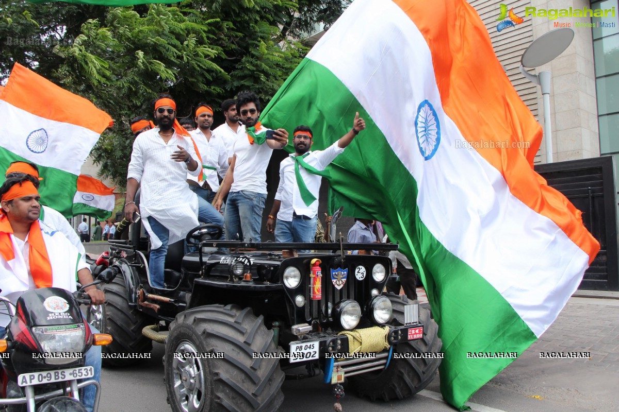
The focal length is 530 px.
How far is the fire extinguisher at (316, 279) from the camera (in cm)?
389.6
